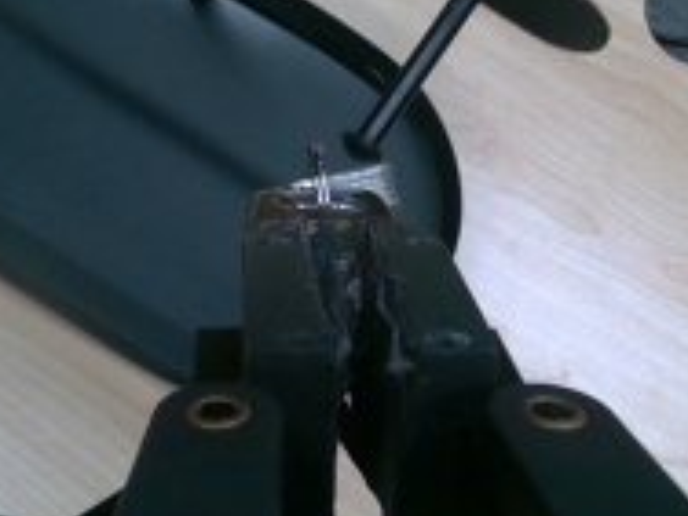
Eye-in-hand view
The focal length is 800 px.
Q: The spot at pixel (x=437, y=188) farther than the spot at pixel (x=342, y=250) by?
A: 22.0 cm.
Q: The spot at pixel (x=192, y=67) farther than the spot at pixel (x=591, y=484) by?
A: 26.6 cm.
Q: The spot at pixel (x=342, y=67) farther than the spot at pixel (x=386, y=470) by?
A: 25.0 cm.
Q: depth from camera for the spot at pixel (x=265, y=23)
A: 33.5 cm.
Q: How far is the spot at pixel (x=265, y=23) located from the spot at pixel (x=342, y=250)?
A: 24.3 cm.
